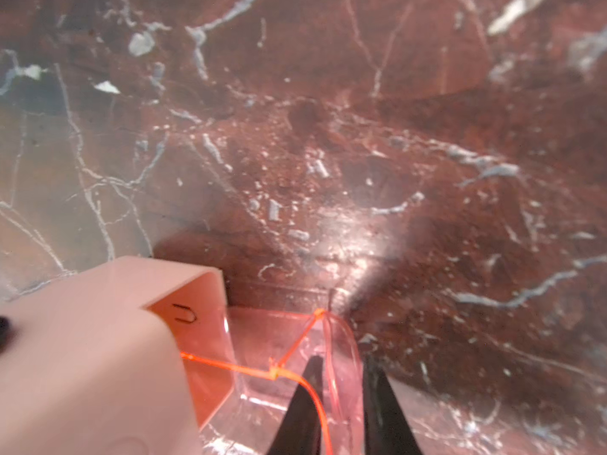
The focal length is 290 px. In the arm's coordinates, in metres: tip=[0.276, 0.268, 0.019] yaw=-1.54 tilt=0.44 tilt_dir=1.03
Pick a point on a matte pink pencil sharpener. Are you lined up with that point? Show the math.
Matte pink pencil sharpener: pixel (70, 354)
Going straight down, the gripper lands at: (351, 353)
Error right in the picture ≈ -0.056 m
Error up in the picture ≈ 0.020 m
Picture right, in the arm's axes = (cos(yaw), sin(yaw)) = (cos(-1.54), sin(-1.54)) = (0.031, -1.000)
Picture up, in the arm's axes = (-sin(yaw), cos(yaw)) = (1.000, 0.031)
Move = error right * picture right + error up * picture up = -0.056 * (0.031, -1.000) + 0.020 * (1.000, 0.031) = (0.018, 0.057) m
New position = tip + move = (0.276, 0.268) + (0.018, 0.057) = (0.294, 0.325) m
Distance to move = sqrt(0.018^2 + 0.057^2) = 0.060 m
Lined up (within 0.02 m)? 0.060 >= 0.02, so no
